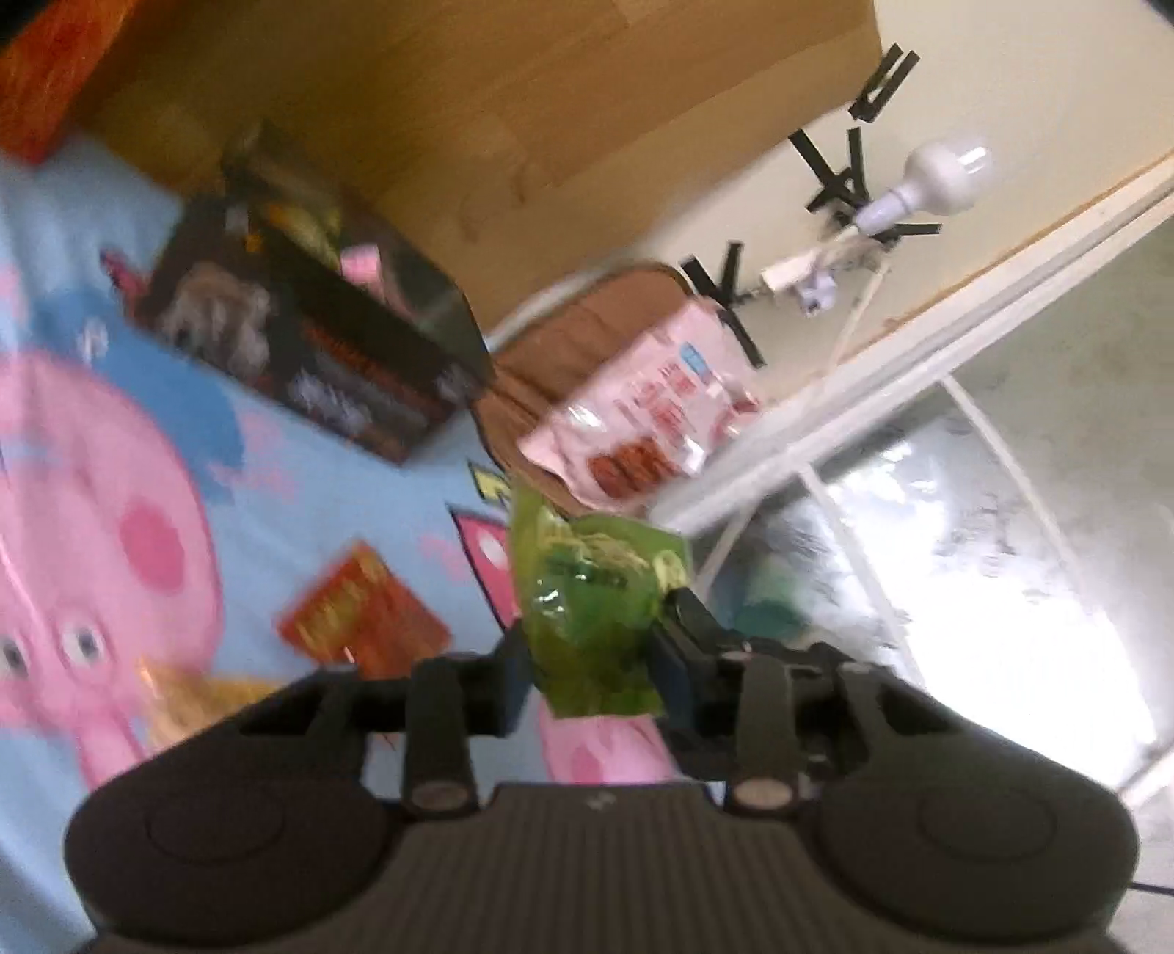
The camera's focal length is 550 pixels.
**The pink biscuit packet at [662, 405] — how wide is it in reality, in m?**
Around 0.227 m.

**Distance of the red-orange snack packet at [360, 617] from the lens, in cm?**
Around 22.7 cm.

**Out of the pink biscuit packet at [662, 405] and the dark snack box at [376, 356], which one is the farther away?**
The pink biscuit packet.

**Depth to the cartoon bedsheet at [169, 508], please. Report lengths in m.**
Around 0.159 m.

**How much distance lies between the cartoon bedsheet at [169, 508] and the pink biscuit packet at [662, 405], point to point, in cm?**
Around 42.6 cm.

